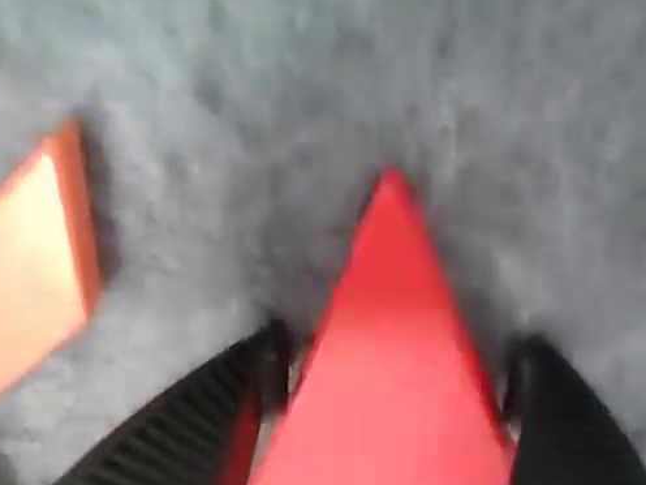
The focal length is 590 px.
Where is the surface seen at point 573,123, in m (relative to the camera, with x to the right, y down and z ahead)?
(0.038, -0.018, 0.090)

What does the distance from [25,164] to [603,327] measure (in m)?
0.104

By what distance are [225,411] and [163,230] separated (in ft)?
0.108

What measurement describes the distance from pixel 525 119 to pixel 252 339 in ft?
0.205

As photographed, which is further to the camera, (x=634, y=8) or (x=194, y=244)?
(x=194, y=244)

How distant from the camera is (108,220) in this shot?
0.334 feet

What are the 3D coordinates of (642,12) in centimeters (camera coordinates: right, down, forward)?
(4.4, -3.2, 8.1)

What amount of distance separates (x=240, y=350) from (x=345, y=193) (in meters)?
0.038

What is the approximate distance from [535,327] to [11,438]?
11.7 centimetres

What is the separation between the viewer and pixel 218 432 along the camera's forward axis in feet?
0.312

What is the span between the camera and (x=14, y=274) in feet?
0.319

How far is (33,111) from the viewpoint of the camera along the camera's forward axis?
9.1cm

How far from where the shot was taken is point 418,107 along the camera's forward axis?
0.293 ft

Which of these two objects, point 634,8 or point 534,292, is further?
point 534,292

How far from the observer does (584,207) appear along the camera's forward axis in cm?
9.8

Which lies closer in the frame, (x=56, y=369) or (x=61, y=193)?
(x=61, y=193)

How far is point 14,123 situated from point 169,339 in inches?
1.90

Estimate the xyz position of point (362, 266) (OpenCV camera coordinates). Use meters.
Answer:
(0.007, 0.004, 0.101)

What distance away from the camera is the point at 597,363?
11.7 cm

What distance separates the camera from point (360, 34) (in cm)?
8.4

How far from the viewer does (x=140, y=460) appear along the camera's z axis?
88mm
